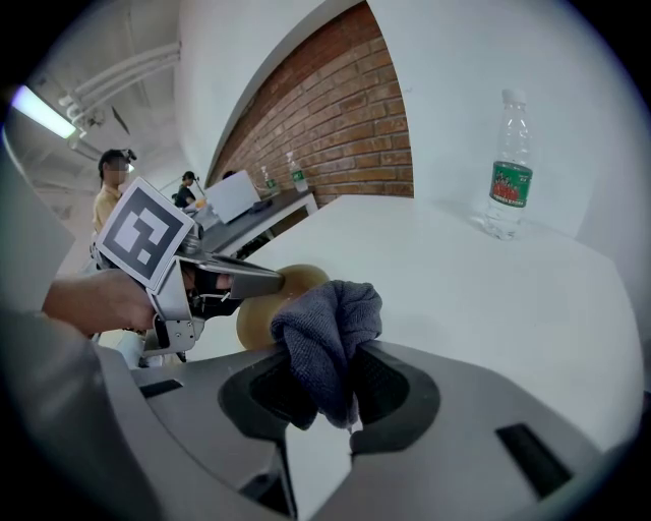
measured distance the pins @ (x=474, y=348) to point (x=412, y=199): No pins visible.
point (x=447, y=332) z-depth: 12 centimeters.
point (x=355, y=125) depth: 47 centimeters.
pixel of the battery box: Not in view.
